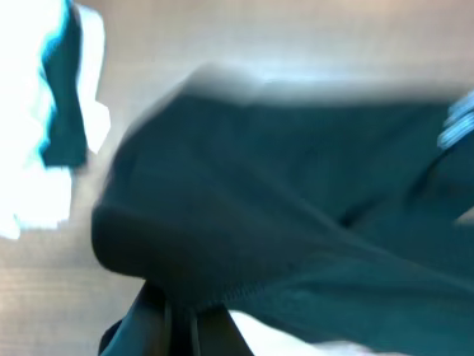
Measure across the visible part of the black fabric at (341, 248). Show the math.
Real size ≈ 24.6 cm
Edge pixels: (340, 339), (344, 105)
Apparent size = √((344 - 340)² + (339 - 105)²) = 234 px
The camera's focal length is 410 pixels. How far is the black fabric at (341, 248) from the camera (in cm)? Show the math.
Distance = focal length · real size / apparent size = 410 · 24.6 / 234 = 43.1 cm
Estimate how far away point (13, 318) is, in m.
0.421
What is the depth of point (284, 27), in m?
0.488
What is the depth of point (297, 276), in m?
0.403
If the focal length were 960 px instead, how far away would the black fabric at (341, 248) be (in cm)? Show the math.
Distance = focal length · real size / apparent size = 960 · 24.6 / 234 = 100.9 cm
